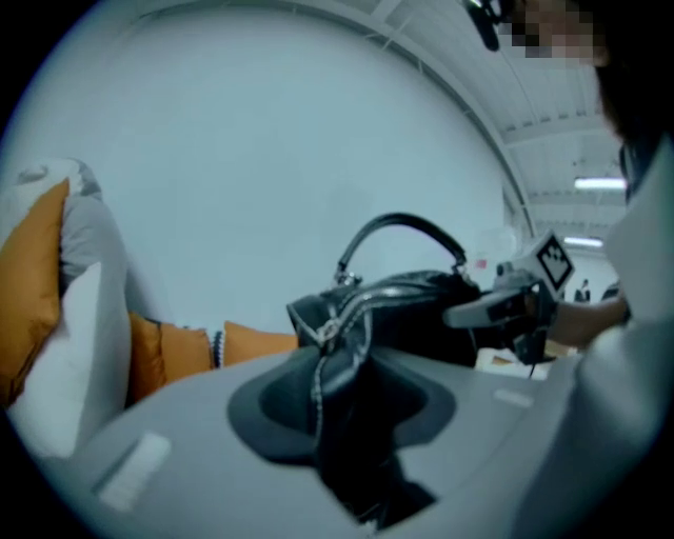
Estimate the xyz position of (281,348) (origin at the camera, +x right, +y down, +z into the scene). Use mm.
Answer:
(-166, 234, 426)

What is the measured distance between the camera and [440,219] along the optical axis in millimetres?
803

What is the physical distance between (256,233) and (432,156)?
1041 mm

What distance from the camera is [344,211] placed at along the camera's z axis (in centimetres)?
58.6

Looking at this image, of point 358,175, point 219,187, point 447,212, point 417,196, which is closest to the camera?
point 219,187

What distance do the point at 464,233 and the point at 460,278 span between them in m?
1.087

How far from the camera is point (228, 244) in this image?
1.470 feet

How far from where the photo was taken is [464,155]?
2.968ft

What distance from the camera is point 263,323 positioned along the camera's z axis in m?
0.507

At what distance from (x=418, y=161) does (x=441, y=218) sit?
347mm

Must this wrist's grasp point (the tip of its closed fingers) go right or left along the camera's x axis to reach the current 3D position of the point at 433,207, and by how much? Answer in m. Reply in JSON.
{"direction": "right", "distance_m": 0.520}

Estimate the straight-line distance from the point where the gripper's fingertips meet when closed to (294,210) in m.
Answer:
0.509

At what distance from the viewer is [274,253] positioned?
0.507m

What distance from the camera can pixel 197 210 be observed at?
15.58 inches

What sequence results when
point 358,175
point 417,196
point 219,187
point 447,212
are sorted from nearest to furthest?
point 219,187 < point 358,175 < point 417,196 < point 447,212

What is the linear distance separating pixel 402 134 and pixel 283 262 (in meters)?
0.889

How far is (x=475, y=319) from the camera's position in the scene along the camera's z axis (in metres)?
0.137

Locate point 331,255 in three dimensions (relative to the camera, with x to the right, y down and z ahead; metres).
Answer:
(-0.025, -0.054, 0.581)

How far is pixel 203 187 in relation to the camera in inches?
15.50

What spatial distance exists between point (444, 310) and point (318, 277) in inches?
17.92

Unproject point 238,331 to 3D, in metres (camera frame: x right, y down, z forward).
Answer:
(-0.297, 0.183, 0.412)

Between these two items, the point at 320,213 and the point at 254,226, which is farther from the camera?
the point at 320,213

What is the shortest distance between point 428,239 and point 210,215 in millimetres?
960

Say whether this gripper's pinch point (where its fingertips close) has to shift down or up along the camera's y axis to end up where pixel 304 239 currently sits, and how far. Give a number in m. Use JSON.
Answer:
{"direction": "up", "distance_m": 0.159}

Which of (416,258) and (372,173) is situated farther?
(416,258)

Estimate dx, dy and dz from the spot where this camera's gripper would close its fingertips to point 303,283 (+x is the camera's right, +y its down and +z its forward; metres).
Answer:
(-0.129, -0.004, 0.442)

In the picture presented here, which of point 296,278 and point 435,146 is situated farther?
point 435,146
